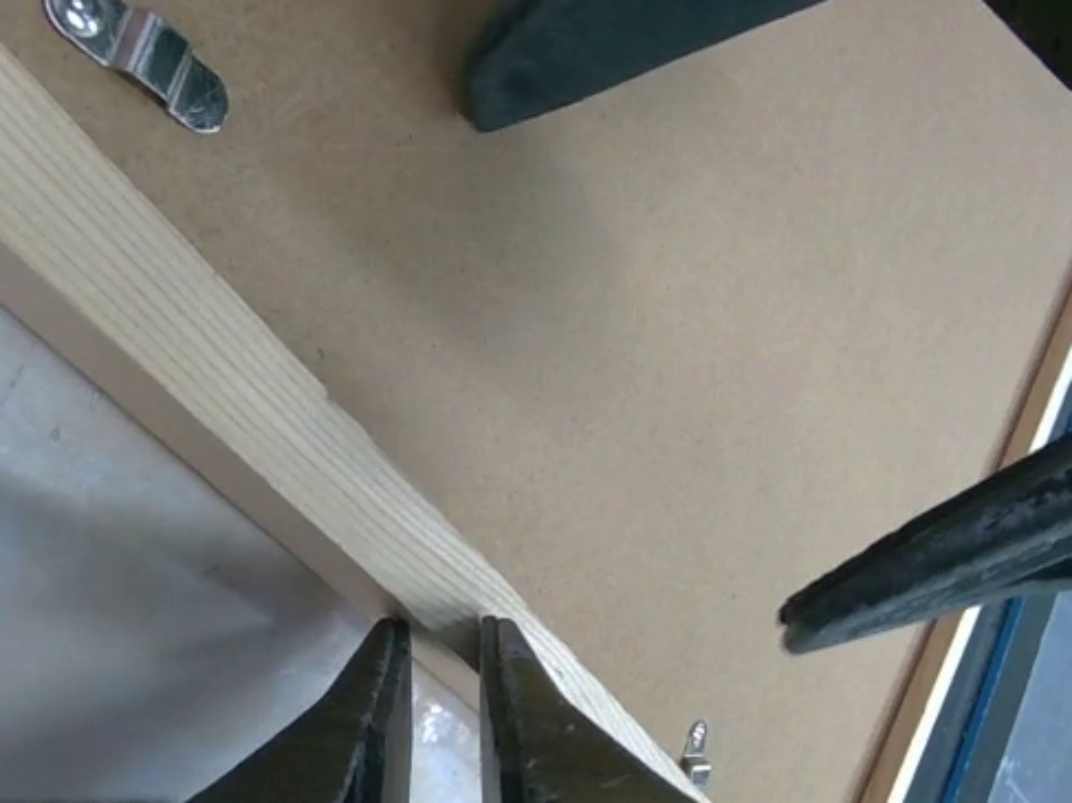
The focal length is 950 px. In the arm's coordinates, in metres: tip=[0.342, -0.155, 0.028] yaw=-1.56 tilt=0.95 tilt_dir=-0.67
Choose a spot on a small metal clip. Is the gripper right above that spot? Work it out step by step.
Small metal clip: pixel (122, 36)
Spot straight below the gripper: (437, 641)
Gap right in the picture ~ -0.044 m
Gap up in the picture ~ 0.081 m
Picture right, in the arm's axes = (cos(yaw), sin(yaw)) = (cos(-1.56), sin(-1.56)) = (0.011, -1.000)
Picture up, in the arm's axes = (-sin(yaw), cos(yaw)) = (1.000, 0.011)
Move = gap right * picture right + gap up * picture up = -0.044 * (0.011, -1.000) + 0.081 * (1.000, 0.011) = (0.081, 0.045) m
New position = tip + move = (0.342, -0.155) + (0.081, 0.045) = (0.423, -0.110) m
Length of the move = sqrt(0.081**2 + 0.045**2) = 0.093 m
Lined up (within 0.02 m)? 0.093 >= 0.02, so no
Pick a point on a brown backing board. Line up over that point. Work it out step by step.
Brown backing board: pixel (672, 313)
Spot straight below the gripper: (437, 641)
Gap right in the picture ~ 0.073 m
Gap up in the picture ~ 0.052 m
Picture right, in the arm's axes = (cos(yaw), sin(yaw)) = (cos(-1.56), sin(-1.56)) = (0.011, -1.000)
Picture up, in the arm's axes = (-sin(yaw), cos(yaw)) = (1.000, 0.011)
Move = gap right * picture right + gap up * picture up = 0.073 * (0.011, -1.000) + 0.052 * (1.000, 0.011) = (0.053, -0.072) m
New position = tip + move = (0.342, -0.155) + (0.053, -0.072) = (0.395, -0.227) m
Length of the move = sqrt(0.053**2 + (-0.072)**2) = 0.089 m
Lined up before moving (within 0.02 m)? 0.089 >= 0.02, so no
